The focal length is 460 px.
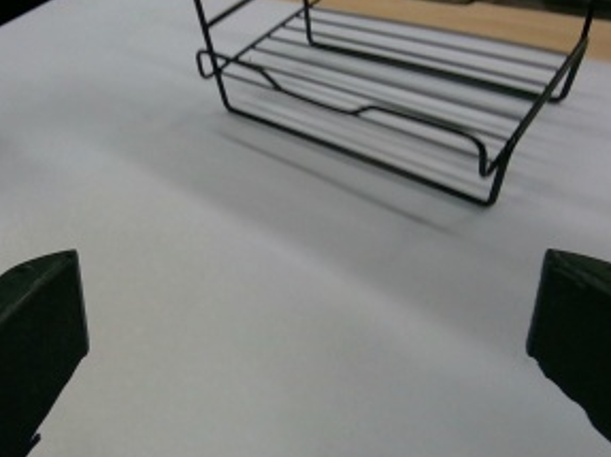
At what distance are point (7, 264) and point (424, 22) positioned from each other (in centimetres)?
39.5

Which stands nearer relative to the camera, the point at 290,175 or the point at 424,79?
the point at 290,175

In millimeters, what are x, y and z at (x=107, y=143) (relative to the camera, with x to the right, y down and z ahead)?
(-149, -64, 336)

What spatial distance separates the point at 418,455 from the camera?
0.178 metres

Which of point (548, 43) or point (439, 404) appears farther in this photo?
point (548, 43)

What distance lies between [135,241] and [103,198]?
2.01 inches

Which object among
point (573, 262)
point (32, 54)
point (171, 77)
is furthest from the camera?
point (32, 54)

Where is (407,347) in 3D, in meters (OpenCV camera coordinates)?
(0.044, 0.053, 0.208)

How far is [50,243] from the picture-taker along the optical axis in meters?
0.272

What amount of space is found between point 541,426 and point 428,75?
0.815 feet

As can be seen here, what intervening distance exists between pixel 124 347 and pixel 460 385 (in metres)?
0.155

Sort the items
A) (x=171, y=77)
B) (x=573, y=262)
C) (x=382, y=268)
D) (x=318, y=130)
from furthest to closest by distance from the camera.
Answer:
(x=171, y=77), (x=318, y=130), (x=382, y=268), (x=573, y=262)

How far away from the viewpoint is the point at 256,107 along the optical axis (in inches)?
13.54

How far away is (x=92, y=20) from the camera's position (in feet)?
1.631

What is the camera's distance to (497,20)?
422 millimetres

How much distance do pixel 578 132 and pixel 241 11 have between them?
32.5 cm

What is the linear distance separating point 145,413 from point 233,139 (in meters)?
0.192

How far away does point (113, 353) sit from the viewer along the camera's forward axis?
0.715 feet

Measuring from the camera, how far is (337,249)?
248mm

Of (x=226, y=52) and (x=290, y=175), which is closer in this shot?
(x=290, y=175)

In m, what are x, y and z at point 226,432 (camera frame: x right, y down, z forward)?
(-0.033, 0.085, 0.189)

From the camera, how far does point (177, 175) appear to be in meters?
0.302

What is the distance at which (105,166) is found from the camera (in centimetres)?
31.8
